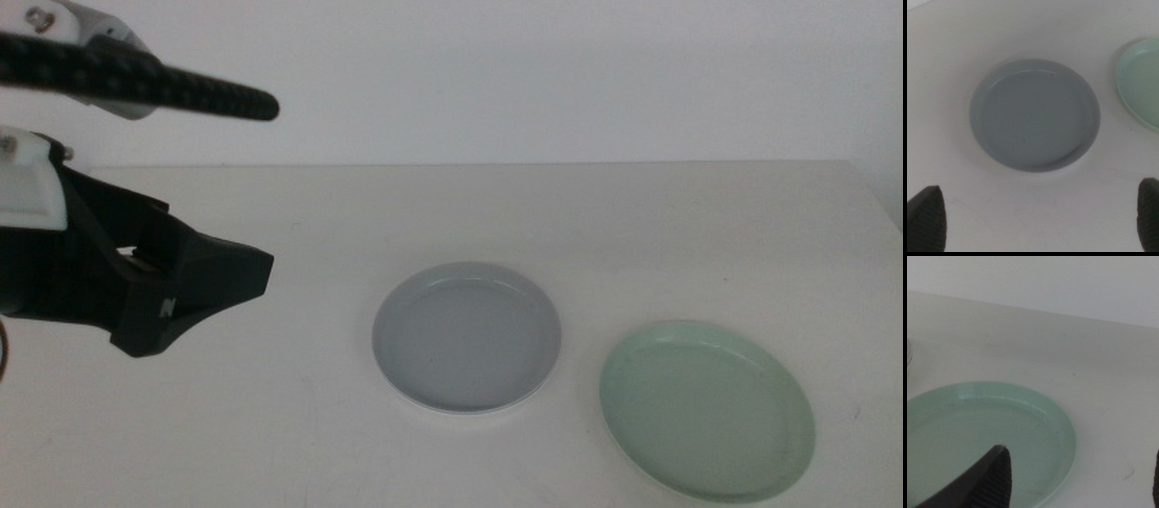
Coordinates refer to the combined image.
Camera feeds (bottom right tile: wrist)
What's the approach distance from the fingertips to the mint green bowl at pixel [964, 441] (centimeters)? Don't use digits.

Eighteen centimetres.

How much left-right adjustment before the fingers are lined up with the mint green bowl at pixel [964, 441] (centimeters)? Don't use digits.

Left: eleven centimetres.

